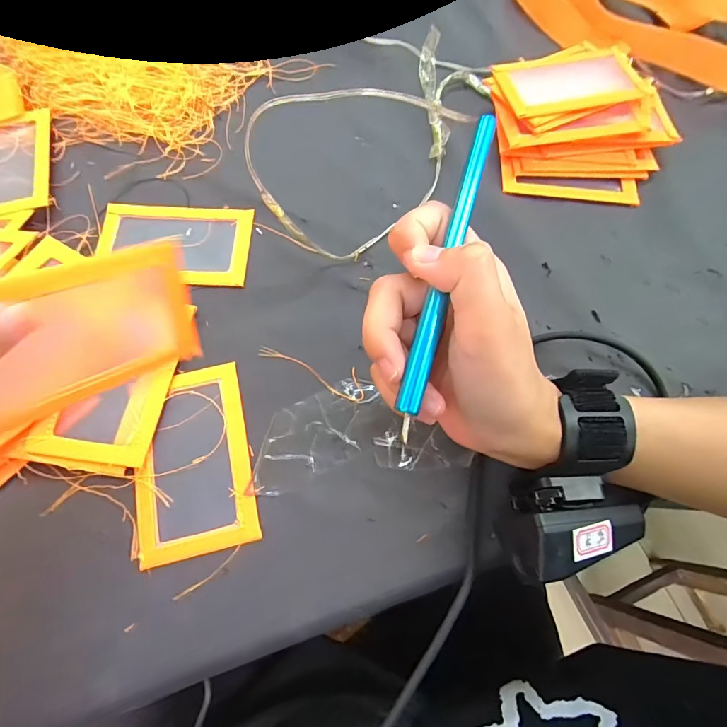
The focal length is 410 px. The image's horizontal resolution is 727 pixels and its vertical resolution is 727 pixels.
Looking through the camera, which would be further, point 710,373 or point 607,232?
point 607,232

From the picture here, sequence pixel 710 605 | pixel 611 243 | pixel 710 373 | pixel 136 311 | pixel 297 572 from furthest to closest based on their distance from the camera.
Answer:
1. pixel 710 605
2. pixel 611 243
3. pixel 710 373
4. pixel 297 572
5. pixel 136 311

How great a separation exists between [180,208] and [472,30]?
310mm

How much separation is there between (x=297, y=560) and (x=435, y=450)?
0.098m

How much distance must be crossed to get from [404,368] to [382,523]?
10.4 cm

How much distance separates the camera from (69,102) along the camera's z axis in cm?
32.3

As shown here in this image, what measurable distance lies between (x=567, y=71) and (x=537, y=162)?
0.276ft

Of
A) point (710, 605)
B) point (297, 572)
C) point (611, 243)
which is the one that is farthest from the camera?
point (710, 605)

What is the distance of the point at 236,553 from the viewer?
0.219 m

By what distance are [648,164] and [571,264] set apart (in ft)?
0.351

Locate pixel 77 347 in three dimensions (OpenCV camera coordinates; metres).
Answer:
(-0.125, -0.007, 0.178)

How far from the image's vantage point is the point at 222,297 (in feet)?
0.897

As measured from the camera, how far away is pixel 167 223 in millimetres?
291

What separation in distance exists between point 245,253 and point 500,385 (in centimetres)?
20.4

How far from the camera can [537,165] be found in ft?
1.020

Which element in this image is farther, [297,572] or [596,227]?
[596,227]

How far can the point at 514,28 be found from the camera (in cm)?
37.0

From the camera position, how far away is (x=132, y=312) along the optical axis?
19.1 cm

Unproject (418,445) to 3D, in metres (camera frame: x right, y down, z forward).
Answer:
(0.032, 0.048, 0.241)

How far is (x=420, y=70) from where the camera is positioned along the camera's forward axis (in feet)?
1.112

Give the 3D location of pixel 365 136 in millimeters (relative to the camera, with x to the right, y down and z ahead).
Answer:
(1, -184, 330)

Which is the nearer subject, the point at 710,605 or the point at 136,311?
the point at 136,311

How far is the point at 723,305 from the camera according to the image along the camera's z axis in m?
0.273
